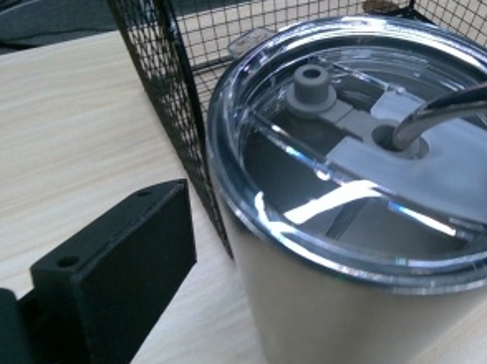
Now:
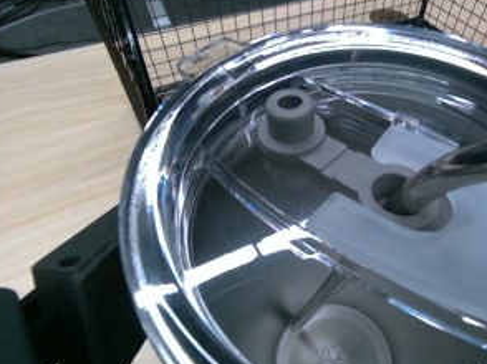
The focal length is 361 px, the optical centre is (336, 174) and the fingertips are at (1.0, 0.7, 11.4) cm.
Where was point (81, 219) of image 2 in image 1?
[104, 193]
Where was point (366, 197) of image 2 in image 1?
[368, 140]
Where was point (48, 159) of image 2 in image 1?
[69, 141]
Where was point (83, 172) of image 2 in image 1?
[102, 152]
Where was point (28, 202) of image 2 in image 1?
[54, 179]
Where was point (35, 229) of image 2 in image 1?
[63, 202]
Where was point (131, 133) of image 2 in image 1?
[144, 116]
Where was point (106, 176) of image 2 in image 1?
[124, 155]
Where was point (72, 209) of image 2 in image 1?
[94, 184]
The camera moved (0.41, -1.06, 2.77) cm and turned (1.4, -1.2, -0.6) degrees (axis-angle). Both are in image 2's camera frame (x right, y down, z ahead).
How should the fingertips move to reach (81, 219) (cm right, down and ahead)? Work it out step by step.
In image 1: (104, 193)
Lens distortion: small
With the camera's turn undone = (104, 193) rotated by (-1.4, 1.2, 0.6) degrees = (114, 199)
Parallax in x = 114 - 81 = 33 px
Pixels from centre = 114 - 336 = -222 px
Depth = (focal length * move right - pixels from centre * move ahead) / parallax = (361 * 0.41 - (-222) * 2.77) / 33 = (148.01 - (-614.94)) / 33 = 762.95 / 33 = 23.1 cm
Right of the camera ≈ -16.5 cm
Down from the camera ≈ 2.9 cm
Offset = (right, down, depth) - fingertips = (-16.5, 2.9, 23.1) - (1.0, 0.7, 11.4) = (-17.5, 2.2, 11.7) cm
Would the fingertips close on that exact spot? no
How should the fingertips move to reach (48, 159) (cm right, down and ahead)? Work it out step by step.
In image 1: (69, 141)
Lens distortion: small
With the camera's turn undone = (69, 141) rotated by (-1.4, 1.2, 0.6) degrees = (81, 148)
Parallax in x = 81 - 48 = 33 px
Pixels from centre = 81 - 336 = -255 px
Depth = (focal length * move right - pixels from centre * move ahead) / parallax = (361 * 0.41 - (-255) * 2.77) / 33 = (148.01 - (-706.35)) / 33 = 854.36 / 33 = 25.9 cm
Right of the camera ≈ -20.9 cm
Down from the camera ≈ -1.0 cm
Offset = (right, down, depth) - fingertips = (-20.9, -1.0, 25.9) - (1.0, 0.7, 11.4) = (-21.9, -1.7, 14.5) cm
Would the fingertips close on that exact spot? no
